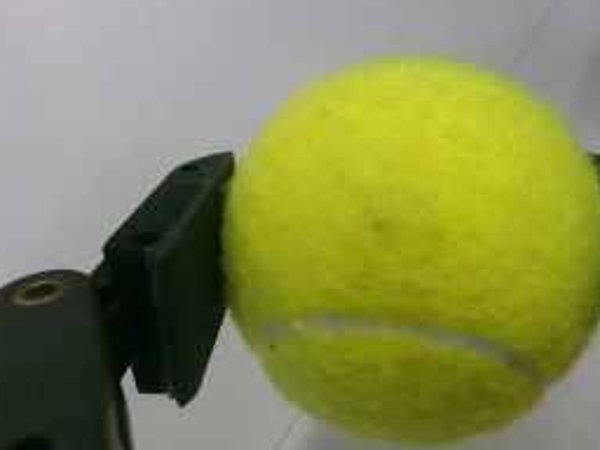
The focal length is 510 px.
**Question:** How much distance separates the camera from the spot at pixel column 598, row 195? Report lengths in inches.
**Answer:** 2.7

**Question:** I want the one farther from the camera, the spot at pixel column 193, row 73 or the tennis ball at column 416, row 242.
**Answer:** spot at pixel column 193, row 73

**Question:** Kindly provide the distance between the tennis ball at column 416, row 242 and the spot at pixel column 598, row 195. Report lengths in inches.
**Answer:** 1.3

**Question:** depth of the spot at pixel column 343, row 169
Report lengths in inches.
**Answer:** 2.4

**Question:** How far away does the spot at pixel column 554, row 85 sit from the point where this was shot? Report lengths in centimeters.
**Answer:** 25.3

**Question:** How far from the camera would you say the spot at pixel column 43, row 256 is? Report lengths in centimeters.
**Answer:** 20.7

